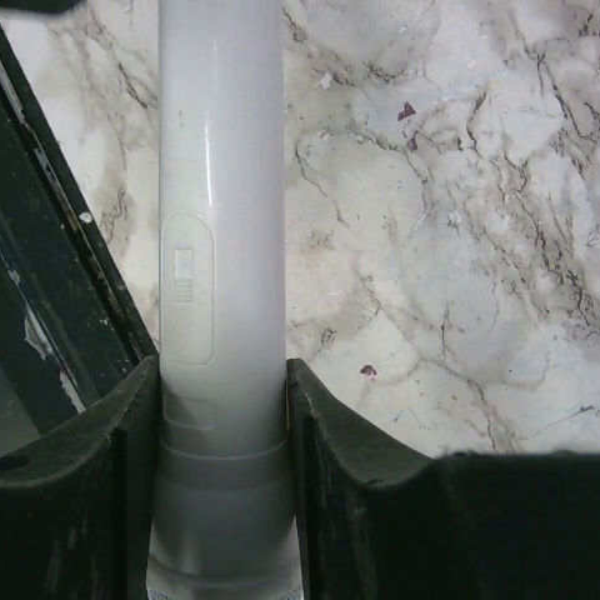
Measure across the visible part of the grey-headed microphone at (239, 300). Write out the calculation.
Physical size ≈ 3.1 cm
Endpoints: (159, 300), (284, 300)
Size in pixels = 284 - 159 = 125 px
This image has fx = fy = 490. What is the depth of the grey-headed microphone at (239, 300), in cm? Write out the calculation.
Distance = focal length * physical size / size in pixels = 490 * 3.1 / 125 = 12.2 cm
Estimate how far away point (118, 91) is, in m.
0.30
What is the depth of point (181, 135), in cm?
11.6
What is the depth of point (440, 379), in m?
0.30
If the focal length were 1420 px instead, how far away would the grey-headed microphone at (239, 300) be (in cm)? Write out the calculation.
Distance = focal length * physical size / size in pixels = 1420 * 3.1 / 125 = 35.2 cm
